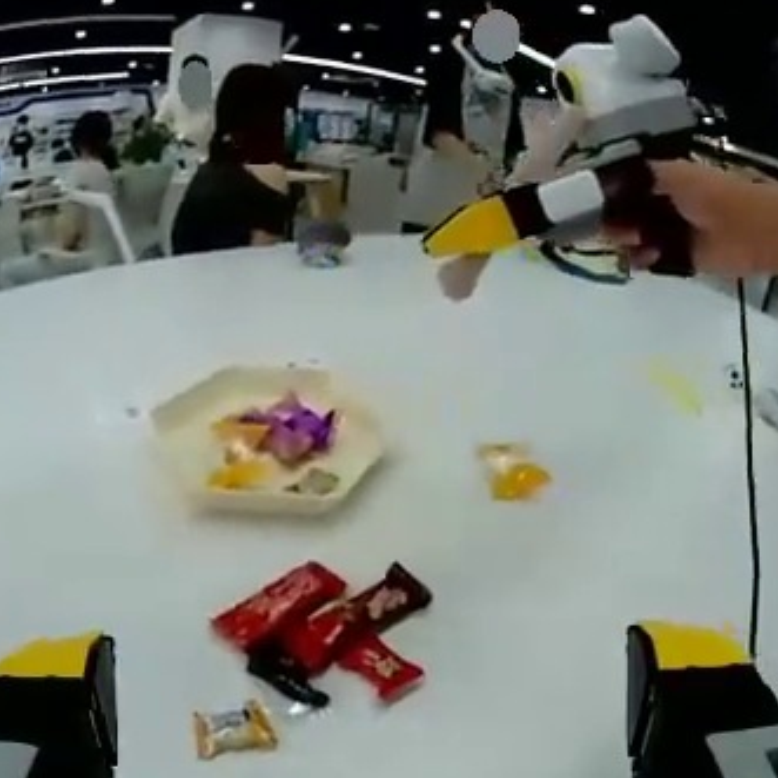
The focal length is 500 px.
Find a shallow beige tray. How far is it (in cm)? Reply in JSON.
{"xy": [184, 419], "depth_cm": 44.0}
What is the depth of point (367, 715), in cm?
23.3
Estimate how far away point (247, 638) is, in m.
0.257
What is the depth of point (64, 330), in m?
0.628
